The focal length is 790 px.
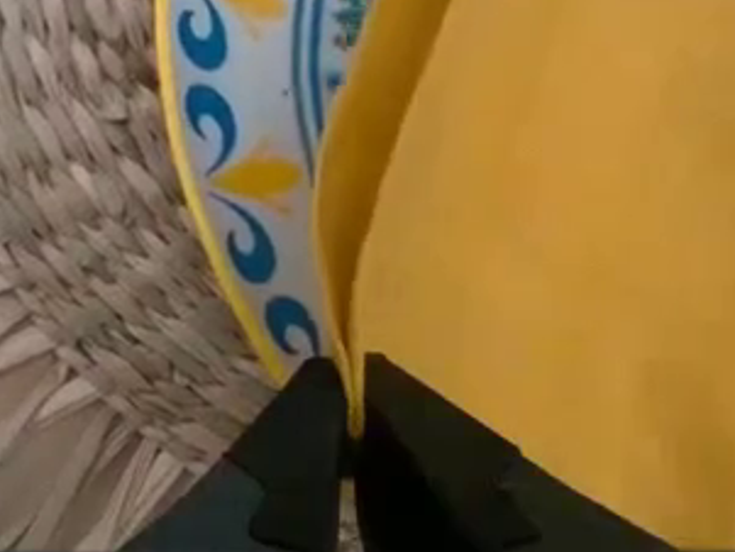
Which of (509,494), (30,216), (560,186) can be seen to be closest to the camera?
(509,494)

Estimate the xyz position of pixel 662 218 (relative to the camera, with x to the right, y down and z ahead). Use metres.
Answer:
(0.061, -0.012, 0.173)

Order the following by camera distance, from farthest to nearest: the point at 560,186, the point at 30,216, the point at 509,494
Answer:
the point at 560,186 → the point at 30,216 → the point at 509,494

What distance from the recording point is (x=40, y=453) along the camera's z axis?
0.137 metres

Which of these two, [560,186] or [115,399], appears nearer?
[115,399]

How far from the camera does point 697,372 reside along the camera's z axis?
0.172 meters

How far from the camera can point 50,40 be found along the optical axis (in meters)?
0.144

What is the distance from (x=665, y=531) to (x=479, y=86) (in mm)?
96

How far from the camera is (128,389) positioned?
144mm

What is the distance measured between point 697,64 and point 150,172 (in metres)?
0.120

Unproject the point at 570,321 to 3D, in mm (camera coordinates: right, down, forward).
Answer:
(39, 9, 162)

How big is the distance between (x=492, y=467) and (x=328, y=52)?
0.102m

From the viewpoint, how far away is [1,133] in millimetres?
139

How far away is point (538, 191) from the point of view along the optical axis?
6.39 inches

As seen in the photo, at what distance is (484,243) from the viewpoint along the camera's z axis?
15.5cm

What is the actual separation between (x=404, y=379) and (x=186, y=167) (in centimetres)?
5.9

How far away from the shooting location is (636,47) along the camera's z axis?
0.175 meters

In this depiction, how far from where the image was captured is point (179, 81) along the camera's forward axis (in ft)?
0.444

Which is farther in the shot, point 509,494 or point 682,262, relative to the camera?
point 682,262

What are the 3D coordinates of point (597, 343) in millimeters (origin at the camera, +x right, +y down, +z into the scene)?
(45, 13, 164)

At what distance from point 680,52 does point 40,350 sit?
147 mm

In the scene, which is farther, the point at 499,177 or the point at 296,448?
the point at 499,177

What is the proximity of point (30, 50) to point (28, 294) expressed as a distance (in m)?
0.046
